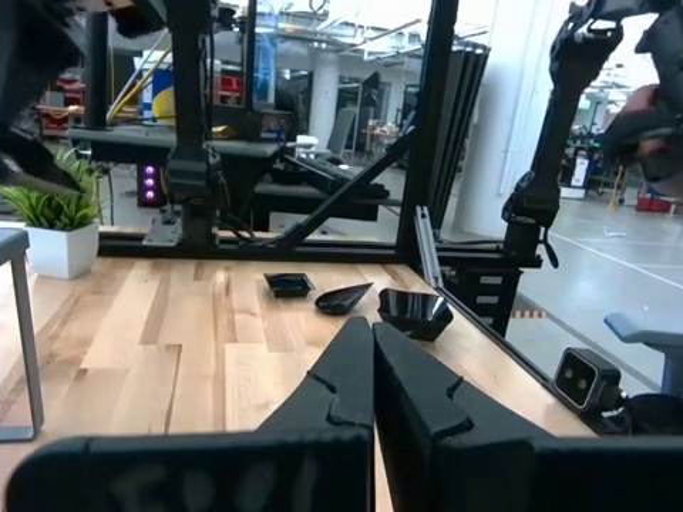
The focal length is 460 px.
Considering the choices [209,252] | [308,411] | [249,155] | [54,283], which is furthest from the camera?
[249,155]

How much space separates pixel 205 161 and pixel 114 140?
0.492m

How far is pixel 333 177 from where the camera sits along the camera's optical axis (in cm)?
108.7

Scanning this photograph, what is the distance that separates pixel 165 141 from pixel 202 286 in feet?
1.774

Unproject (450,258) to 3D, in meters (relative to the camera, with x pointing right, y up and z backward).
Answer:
(0.200, -0.004, -0.854)

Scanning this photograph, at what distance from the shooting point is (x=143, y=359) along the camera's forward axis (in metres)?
0.450

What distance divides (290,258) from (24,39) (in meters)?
0.525

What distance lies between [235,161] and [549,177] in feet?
2.216

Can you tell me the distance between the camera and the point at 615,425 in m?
0.414

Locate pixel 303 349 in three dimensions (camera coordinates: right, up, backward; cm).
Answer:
(-4.2, -10.3, -50.7)

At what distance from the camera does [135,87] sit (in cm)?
122.5

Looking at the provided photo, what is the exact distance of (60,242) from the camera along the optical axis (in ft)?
1.921

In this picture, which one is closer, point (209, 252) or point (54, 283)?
point (54, 283)

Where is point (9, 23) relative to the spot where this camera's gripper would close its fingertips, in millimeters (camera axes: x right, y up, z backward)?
(-210, 162, -165)

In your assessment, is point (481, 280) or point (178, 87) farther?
point (481, 280)

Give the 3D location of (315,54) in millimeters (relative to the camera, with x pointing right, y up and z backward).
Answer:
(-213, 1616, -3703)

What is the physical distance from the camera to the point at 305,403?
66 millimetres

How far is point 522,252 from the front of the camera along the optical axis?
88.1 centimetres

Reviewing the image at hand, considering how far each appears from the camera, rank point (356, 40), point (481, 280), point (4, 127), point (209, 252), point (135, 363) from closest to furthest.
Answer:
point (4, 127) < point (135, 363) < point (209, 252) < point (481, 280) < point (356, 40)

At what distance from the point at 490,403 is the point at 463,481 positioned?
0.017 meters

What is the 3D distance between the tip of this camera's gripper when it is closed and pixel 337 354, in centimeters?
2.7

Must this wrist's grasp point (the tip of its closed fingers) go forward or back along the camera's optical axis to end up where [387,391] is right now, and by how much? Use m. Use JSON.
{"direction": "back", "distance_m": 0.027}

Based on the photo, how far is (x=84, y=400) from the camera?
37.7 cm

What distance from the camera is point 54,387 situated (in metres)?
0.389

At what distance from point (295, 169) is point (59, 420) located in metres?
0.930

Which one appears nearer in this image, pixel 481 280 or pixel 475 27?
pixel 481 280

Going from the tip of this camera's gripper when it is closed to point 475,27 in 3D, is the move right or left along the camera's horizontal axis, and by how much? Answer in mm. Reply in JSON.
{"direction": "right", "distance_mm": 1147}
